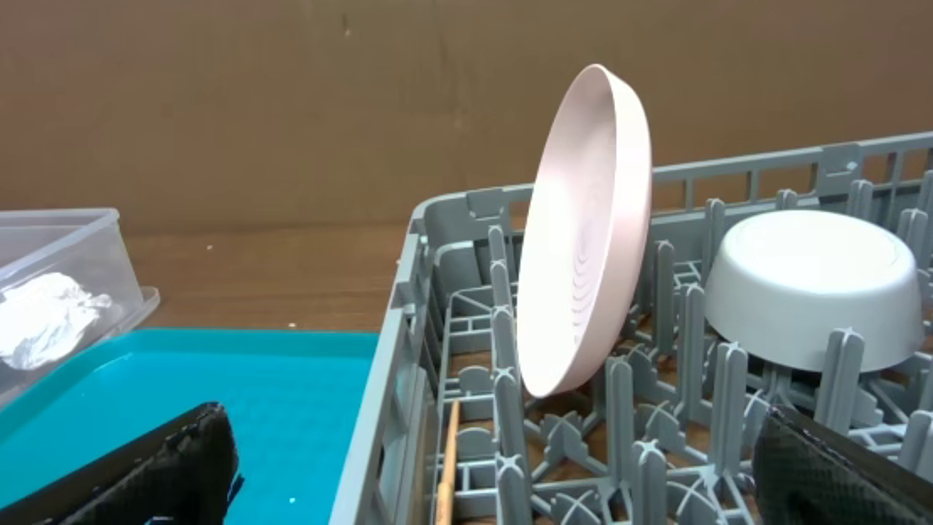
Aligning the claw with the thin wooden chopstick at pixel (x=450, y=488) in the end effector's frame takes 22 millimeters to the left and 164 millimeters down.
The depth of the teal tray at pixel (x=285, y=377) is 415 millimeters.
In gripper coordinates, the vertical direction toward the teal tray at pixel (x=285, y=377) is down.
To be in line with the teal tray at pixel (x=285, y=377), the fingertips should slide 159 millimeters to the left.
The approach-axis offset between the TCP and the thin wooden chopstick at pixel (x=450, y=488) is 127 millimeters.
